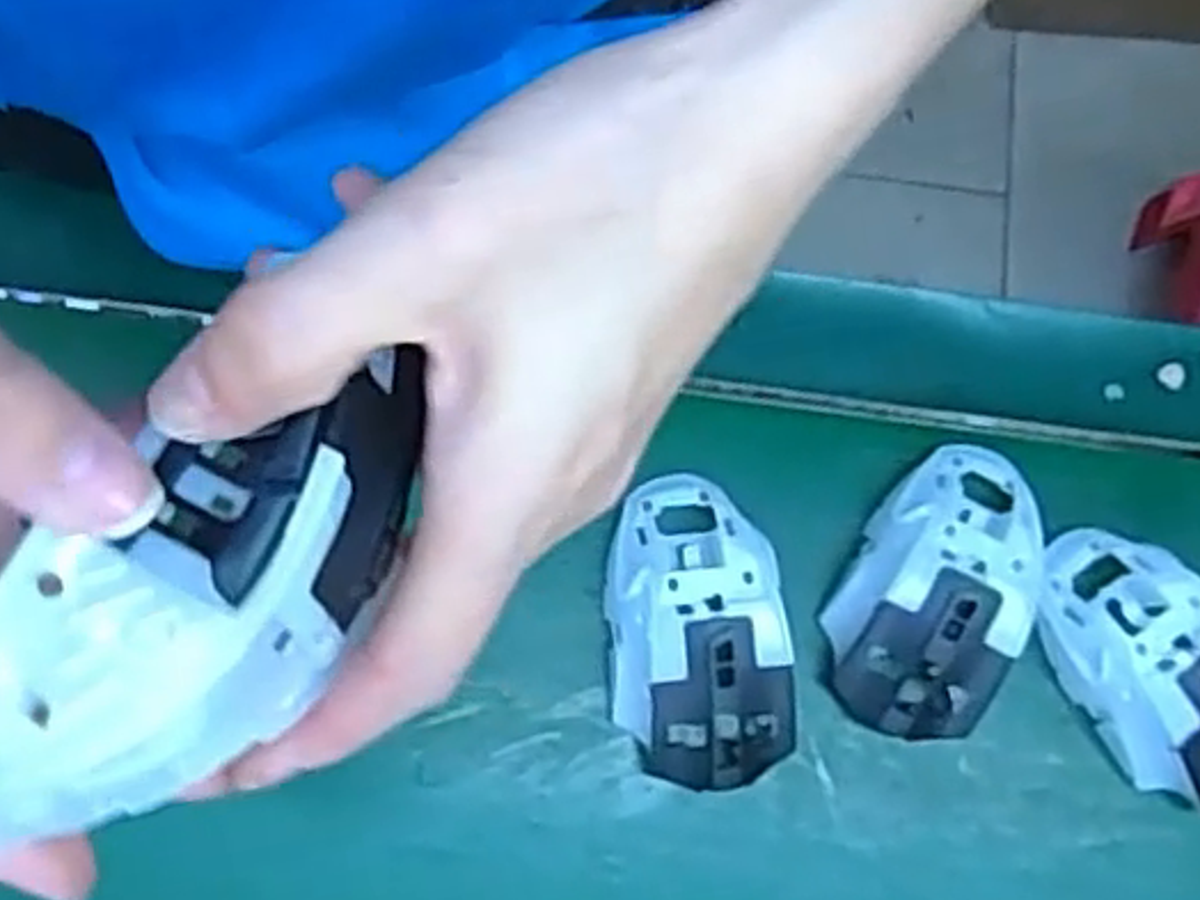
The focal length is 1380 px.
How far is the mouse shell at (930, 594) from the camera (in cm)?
53.3
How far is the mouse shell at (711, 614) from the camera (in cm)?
52.5
